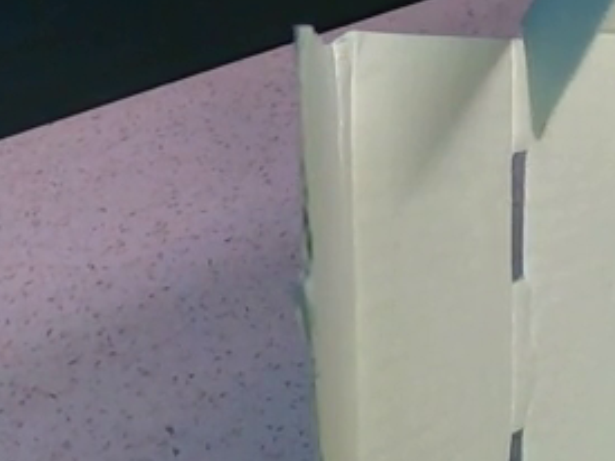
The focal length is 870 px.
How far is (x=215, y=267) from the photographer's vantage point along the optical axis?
453 mm

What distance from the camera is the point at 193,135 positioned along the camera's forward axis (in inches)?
21.34

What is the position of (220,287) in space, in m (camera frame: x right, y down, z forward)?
(-0.044, 0.029, 0.441)

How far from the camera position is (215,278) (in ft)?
1.466

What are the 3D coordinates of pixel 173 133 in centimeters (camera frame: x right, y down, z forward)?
(-8.3, -6.1, 54.6)

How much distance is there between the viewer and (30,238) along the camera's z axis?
0.485 m

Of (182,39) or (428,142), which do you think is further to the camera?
(182,39)

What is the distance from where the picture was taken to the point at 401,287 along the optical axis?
11.2 centimetres

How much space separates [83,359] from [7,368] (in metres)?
0.036

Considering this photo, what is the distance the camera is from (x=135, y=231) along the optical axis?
0.480 meters

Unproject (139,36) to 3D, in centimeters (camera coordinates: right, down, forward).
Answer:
(-10.8, -12.5, 56.5)

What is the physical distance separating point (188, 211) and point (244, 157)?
0.177 feet

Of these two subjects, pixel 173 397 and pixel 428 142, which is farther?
pixel 173 397

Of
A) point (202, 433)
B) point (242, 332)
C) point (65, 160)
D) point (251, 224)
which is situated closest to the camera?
point (202, 433)

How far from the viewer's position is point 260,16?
1.950ft

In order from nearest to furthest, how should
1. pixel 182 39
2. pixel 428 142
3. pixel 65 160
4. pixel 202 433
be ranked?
pixel 428 142
pixel 202 433
pixel 65 160
pixel 182 39

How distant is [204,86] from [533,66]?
18.50 inches

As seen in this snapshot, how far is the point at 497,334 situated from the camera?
13.4 centimetres

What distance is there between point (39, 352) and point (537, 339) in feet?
1.070

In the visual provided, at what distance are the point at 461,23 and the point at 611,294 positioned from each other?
478 mm

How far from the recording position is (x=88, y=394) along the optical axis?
0.400 m

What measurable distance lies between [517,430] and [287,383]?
0.841 ft
